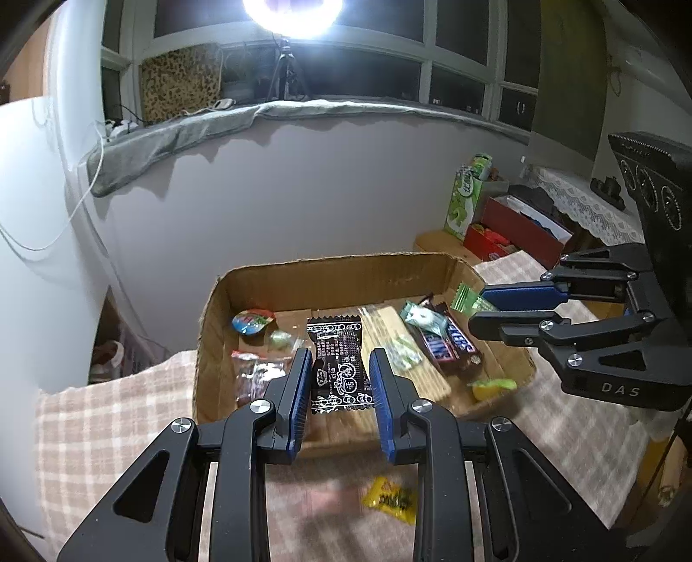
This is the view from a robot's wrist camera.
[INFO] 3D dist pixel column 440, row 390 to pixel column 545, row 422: 142 millimetres
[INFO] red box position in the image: column 519, row 225
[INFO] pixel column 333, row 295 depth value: 284 millimetres
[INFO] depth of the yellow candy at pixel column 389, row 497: 145 millimetres
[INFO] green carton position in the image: column 465, row 199
